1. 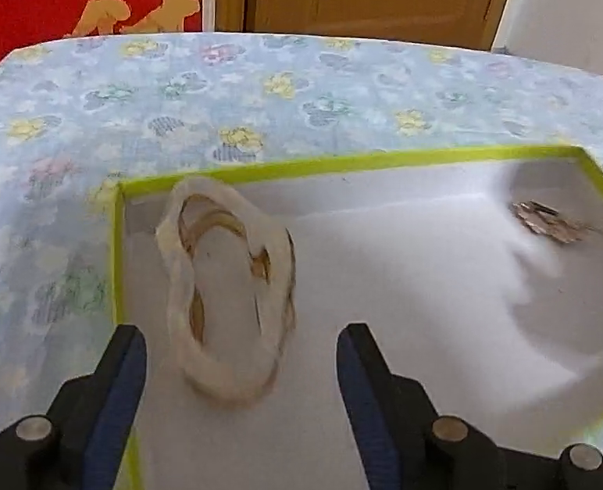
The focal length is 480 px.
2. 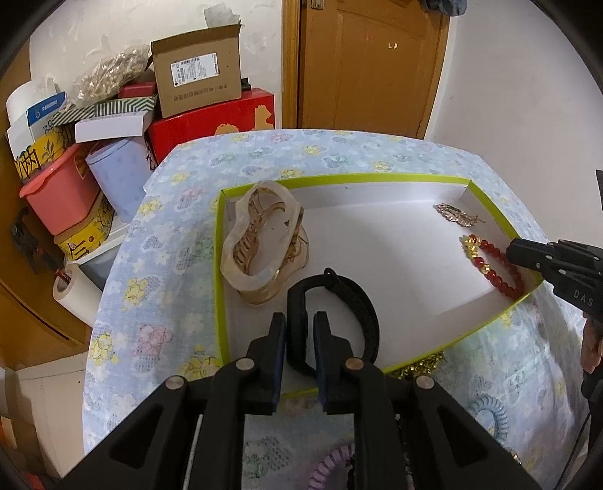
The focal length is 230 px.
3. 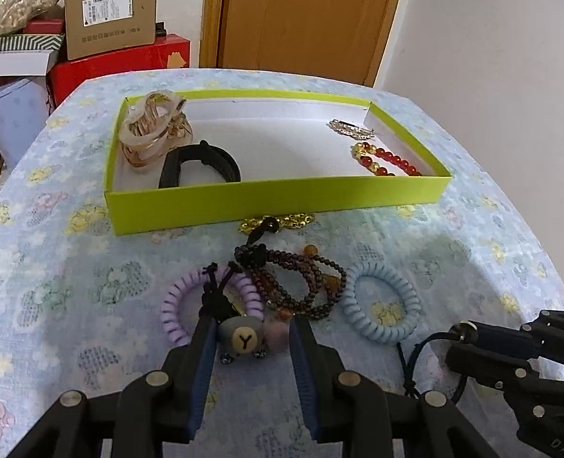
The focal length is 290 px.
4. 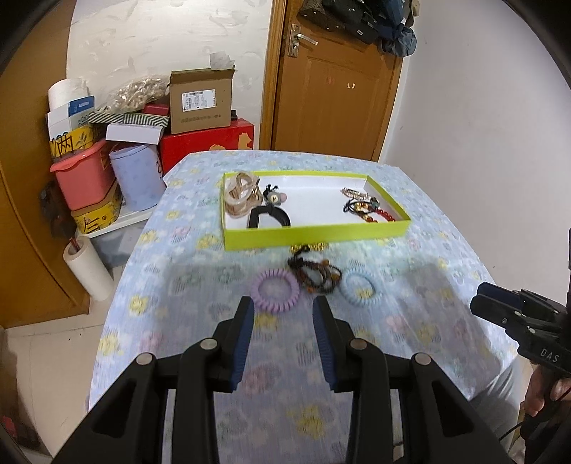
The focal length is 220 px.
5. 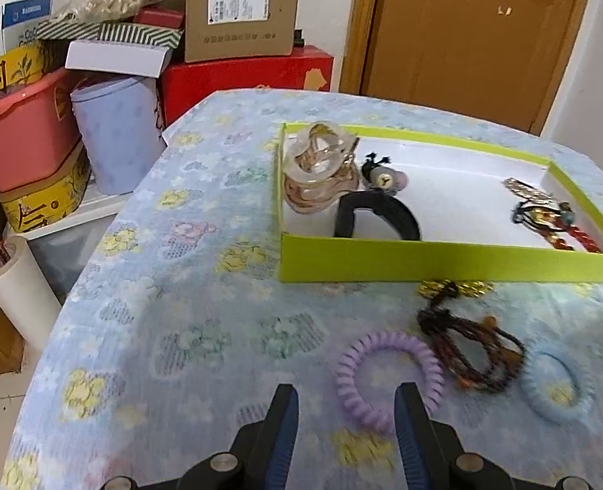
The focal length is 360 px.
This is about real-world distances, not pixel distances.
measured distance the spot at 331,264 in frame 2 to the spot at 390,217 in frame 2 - 8.2 cm.
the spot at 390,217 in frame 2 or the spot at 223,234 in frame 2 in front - The spot at 223,234 in frame 2.
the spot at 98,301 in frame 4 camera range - 65.0 cm.
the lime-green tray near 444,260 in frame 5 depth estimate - 19.0 cm.
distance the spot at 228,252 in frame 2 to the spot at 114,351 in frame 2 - 11.6 cm.
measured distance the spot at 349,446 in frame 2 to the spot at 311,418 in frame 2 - 2.7 cm.
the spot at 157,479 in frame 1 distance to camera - 14.7 cm.
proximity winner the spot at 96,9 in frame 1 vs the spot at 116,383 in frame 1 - The spot at 116,383 in frame 1.
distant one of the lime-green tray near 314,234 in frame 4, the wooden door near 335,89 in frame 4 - The wooden door.
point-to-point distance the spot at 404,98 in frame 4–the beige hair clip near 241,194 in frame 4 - 153.8 cm.
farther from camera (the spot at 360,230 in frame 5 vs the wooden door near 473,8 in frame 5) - The wooden door near 473,8 in frame 5.
